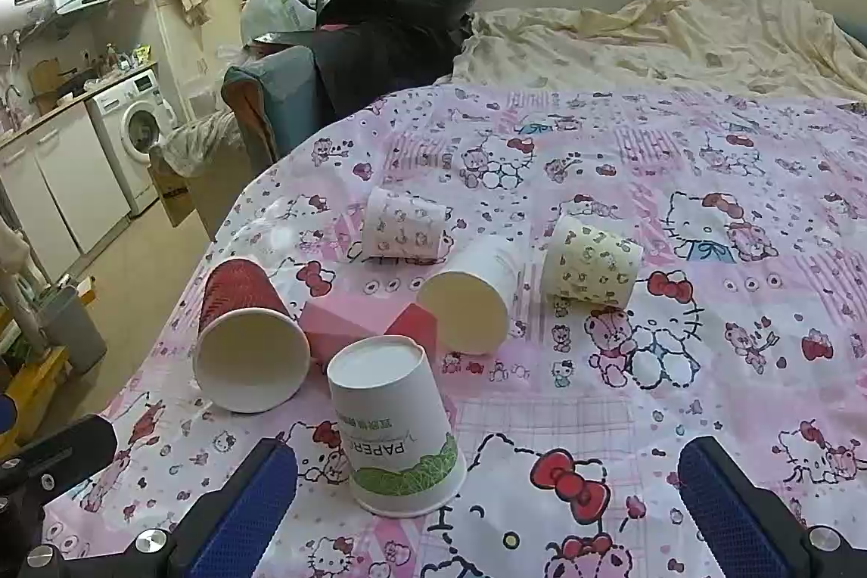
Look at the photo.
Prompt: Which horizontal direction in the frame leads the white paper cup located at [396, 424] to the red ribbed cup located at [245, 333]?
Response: Left.

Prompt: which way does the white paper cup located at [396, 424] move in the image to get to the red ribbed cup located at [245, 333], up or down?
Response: Up.

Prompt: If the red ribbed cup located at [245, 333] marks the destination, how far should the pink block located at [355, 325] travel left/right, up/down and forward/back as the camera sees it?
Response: 7.8 cm to the left; 0.6 cm down; 1.2 cm back.

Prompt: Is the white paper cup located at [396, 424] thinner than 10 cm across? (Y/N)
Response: Y.

